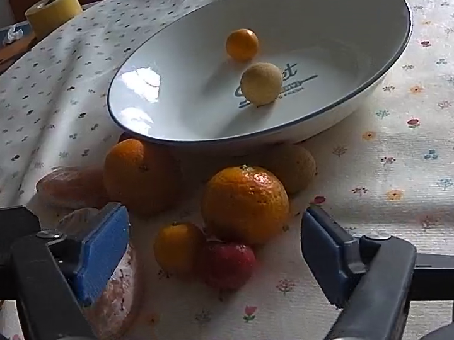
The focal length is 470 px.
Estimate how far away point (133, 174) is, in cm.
23.8
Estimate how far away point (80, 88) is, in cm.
41.9
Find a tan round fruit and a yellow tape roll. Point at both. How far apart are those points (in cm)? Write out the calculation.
Tan round fruit: at (263, 79), depth ≈ 29.0 cm
Yellow tape roll: at (60, 7), depth ≈ 62.5 cm
Offset in the image plane ≈ 26.9 cm
Depth offset = 62.5 − 29.0 = 33.5 cm
Straight-line distance = √(offset in the image plane² + depth offset²) = √(26.9² + 33.5²) = 43.0 cm
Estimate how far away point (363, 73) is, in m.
0.282
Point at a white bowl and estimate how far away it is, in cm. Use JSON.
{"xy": [333, 33], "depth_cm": 33.1}
